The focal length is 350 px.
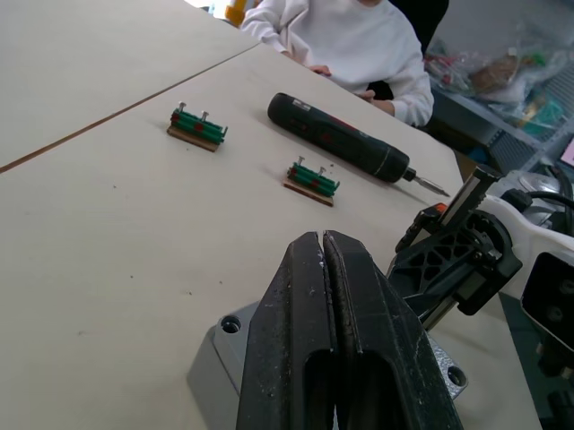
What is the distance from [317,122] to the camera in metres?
0.40

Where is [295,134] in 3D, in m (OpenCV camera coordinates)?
(0.009, -0.093, 0.411)

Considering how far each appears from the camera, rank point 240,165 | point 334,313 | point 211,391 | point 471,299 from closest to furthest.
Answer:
point 334,313 < point 211,391 < point 471,299 < point 240,165

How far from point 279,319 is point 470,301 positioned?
17.3cm

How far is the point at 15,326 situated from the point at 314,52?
99.2 centimetres

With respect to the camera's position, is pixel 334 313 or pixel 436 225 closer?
pixel 334 313

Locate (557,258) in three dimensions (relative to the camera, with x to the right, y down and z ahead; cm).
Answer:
(14.1, 2.3, 18.3)

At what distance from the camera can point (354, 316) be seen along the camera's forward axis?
2.46 inches

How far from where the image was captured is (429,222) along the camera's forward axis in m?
0.20

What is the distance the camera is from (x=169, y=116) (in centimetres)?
32.8

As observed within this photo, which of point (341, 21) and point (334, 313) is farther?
point (341, 21)

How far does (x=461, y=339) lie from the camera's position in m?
0.27

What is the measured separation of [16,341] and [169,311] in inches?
2.61

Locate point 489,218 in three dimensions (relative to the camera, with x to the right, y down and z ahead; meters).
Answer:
(0.121, 0.002, 0.210)

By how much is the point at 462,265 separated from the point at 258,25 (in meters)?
0.94

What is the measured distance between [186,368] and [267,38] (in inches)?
36.90

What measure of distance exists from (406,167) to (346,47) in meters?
0.71

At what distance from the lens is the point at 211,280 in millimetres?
217

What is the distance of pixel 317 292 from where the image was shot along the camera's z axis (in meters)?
0.07

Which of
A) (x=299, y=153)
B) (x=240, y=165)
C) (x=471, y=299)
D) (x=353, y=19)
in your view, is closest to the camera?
(x=471, y=299)

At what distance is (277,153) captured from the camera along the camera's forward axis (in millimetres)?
362

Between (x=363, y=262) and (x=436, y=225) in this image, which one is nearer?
(x=363, y=262)

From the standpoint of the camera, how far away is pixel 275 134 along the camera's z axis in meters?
0.39
